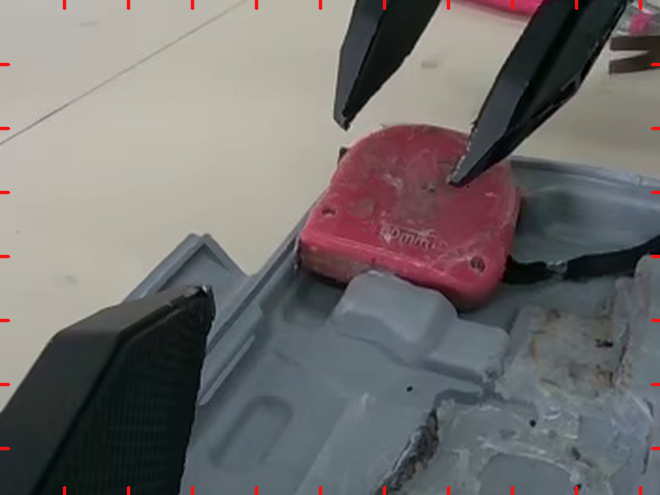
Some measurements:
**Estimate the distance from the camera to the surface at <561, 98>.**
roughly 19.5 centimeters

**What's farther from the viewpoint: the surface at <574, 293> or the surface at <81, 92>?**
the surface at <81, 92>

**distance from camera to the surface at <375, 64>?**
roughly 21.0 centimeters

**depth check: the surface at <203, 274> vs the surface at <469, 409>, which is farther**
the surface at <203, 274>

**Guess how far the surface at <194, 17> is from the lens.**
roughly 41.5 centimeters

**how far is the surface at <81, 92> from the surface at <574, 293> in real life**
roughly 25.9 centimeters

